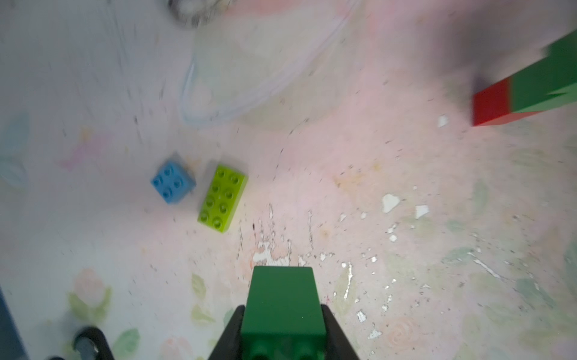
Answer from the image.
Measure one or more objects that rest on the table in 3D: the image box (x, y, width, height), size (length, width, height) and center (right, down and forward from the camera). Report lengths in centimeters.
- red block: [473, 78, 67, 48], [4.0, 2.6, 2.9], [20.1, -6.5, 20.9] cm
- blue toy brick: [151, 161, 45, 43], [3.6, 3.4, 1.7], [-12.6, 0.3, 22.2] cm

